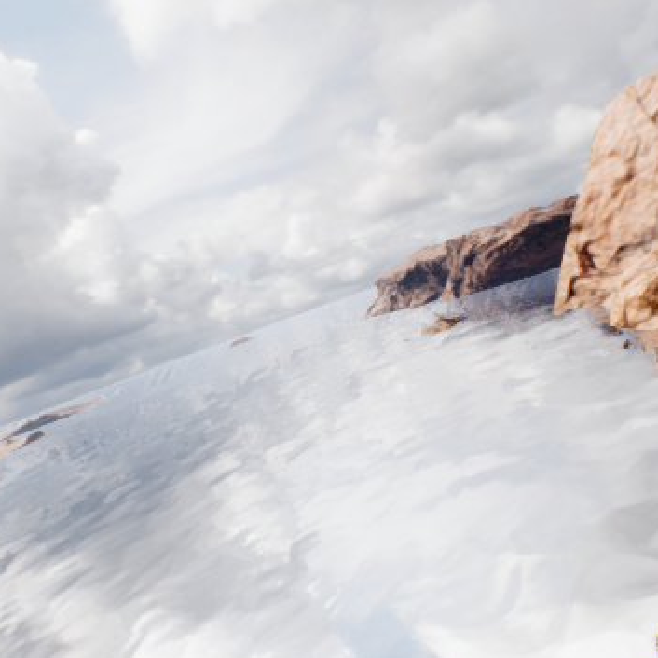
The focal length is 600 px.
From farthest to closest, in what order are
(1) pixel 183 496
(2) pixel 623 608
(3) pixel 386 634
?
(1) pixel 183 496 > (3) pixel 386 634 > (2) pixel 623 608

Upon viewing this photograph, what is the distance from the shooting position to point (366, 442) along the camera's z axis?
58.0 meters

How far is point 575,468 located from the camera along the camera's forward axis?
36.4 m

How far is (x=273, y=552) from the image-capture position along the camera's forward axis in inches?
1593

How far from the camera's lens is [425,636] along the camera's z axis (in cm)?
2591

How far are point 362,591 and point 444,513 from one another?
8008 millimetres

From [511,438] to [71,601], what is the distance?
35431 mm

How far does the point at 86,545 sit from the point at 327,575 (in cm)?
3430

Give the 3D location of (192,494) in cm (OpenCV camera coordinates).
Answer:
(-1433, 1742, 6232)

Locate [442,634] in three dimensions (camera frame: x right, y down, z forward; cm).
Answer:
(482, 1309, 2563)

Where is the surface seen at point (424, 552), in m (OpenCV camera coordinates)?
(5.18, 12.36, 32.99)

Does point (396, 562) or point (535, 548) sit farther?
point (396, 562)

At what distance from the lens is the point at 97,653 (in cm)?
3540

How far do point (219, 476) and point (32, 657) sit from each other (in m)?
29.1

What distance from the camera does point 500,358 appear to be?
7204 cm

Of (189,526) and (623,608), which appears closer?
(623,608)

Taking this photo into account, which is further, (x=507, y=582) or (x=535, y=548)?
(x=535, y=548)

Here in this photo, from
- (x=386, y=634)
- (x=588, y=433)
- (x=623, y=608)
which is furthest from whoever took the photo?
(x=588, y=433)

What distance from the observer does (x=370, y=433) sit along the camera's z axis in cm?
6075

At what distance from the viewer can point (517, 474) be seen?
38.6 metres

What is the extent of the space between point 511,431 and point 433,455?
6342mm

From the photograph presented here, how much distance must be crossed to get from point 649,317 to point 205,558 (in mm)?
48906

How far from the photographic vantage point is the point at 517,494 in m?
35.8
